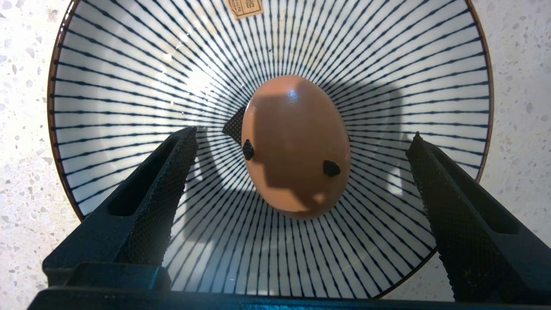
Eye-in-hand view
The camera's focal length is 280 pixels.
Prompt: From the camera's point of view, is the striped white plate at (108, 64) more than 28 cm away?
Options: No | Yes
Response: No

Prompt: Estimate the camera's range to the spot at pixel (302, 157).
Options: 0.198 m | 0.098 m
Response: 0.098 m

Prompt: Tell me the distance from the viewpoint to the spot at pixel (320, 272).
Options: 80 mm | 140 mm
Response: 140 mm

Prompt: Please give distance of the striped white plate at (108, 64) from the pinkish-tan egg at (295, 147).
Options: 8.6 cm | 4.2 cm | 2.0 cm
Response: 8.6 cm

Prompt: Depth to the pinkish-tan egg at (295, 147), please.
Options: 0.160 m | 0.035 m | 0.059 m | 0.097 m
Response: 0.097 m

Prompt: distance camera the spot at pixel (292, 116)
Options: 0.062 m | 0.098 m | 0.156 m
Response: 0.098 m

